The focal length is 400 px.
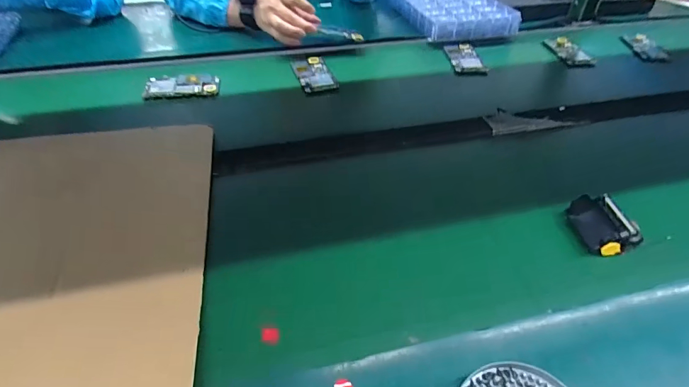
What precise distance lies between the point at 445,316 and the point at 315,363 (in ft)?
0.472

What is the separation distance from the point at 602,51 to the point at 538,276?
0.704m

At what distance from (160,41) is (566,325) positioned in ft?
3.330

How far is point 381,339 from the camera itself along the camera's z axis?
38.8 cm

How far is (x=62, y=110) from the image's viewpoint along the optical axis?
3.115ft

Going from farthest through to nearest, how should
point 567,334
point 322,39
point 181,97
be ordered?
point 322,39
point 181,97
point 567,334

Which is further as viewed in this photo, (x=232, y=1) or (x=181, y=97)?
(x=232, y=1)

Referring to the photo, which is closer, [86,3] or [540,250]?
[540,250]

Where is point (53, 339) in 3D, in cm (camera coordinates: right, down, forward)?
(-35.6, 17.8, 49.4)

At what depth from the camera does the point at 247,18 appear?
2.731 feet

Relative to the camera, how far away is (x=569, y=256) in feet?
1.529

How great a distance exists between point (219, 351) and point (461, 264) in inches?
10.85

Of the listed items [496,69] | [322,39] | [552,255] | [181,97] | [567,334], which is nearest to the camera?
[567,334]

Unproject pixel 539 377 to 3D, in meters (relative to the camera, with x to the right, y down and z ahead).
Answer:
(0.168, 0.159, 0.348)

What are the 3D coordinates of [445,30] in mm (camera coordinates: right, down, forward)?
(209, -337, 833)

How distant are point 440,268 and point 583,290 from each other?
152 millimetres

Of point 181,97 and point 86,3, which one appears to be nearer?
point 181,97

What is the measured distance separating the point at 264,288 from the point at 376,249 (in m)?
0.140

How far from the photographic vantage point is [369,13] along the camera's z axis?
1066 millimetres

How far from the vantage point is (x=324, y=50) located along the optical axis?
83.5 centimetres

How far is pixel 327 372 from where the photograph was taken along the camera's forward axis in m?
0.359

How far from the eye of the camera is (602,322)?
38.8 cm

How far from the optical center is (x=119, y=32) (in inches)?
36.89
